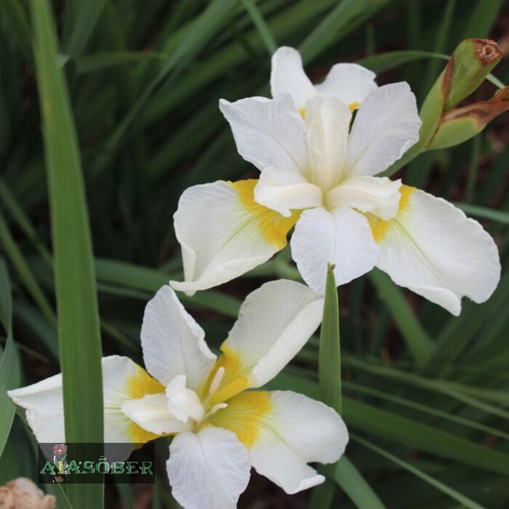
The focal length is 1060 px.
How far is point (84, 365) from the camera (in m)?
0.273
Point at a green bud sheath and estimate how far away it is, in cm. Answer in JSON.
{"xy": [457, 83], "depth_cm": 30.9}
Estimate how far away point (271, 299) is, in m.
0.315
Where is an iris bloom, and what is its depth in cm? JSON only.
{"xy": [212, 397], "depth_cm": 31.7}
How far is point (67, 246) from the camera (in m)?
0.252
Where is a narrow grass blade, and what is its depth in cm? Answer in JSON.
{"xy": [330, 348], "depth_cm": 29.7}
